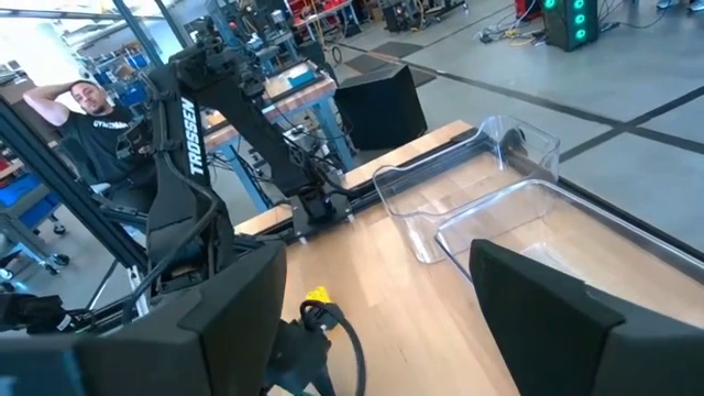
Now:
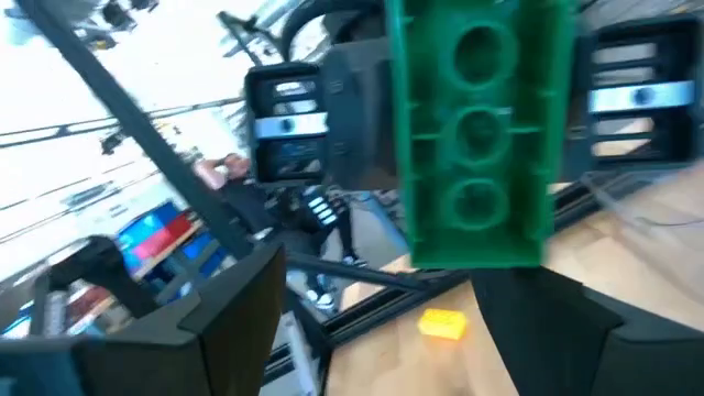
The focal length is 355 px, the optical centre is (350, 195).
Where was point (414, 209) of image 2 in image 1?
moved
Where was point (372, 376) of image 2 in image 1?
hidden
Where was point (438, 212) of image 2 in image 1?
moved
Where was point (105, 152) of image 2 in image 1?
out of view
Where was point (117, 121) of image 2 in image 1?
out of view
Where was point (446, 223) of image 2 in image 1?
moved
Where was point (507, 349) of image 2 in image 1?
on the gripper
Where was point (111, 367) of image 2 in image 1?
on the gripper
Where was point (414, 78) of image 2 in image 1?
moved
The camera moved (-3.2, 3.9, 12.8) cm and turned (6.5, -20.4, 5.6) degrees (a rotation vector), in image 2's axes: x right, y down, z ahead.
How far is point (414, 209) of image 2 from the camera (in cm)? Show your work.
Match in image 1: it moved, so can't triangulate
Estimated depth: about 7.7 cm
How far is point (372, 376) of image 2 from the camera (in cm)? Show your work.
Match in image 1: hidden, so can't triangulate
Estimated depth: about 51.3 cm
